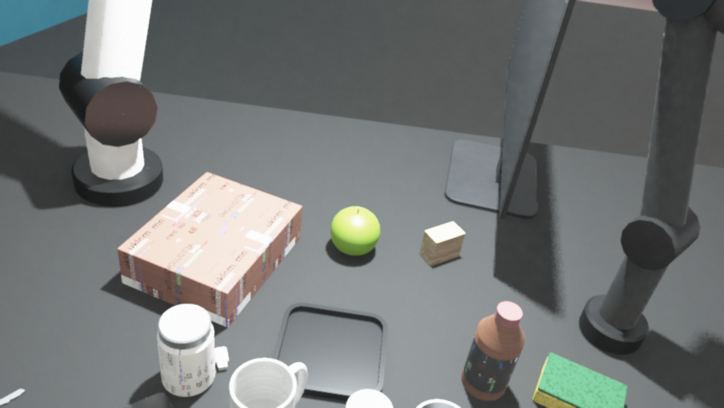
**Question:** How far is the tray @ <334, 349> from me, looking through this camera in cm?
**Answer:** 84.3 centimeters

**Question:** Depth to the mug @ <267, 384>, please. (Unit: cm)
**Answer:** 70.7 centimeters

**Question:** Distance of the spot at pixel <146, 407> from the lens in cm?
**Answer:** 73.6 centimeters

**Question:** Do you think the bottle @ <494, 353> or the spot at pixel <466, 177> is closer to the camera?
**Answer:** the bottle @ <494, 353>

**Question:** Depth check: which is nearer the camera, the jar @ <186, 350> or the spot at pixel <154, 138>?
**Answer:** the jar @ <186, 350>

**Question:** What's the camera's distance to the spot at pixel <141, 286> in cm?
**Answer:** 88.0 centimeters

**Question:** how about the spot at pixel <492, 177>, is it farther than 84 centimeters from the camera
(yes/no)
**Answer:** yes

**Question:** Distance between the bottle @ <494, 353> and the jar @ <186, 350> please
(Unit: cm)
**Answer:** 36.0 centimeters

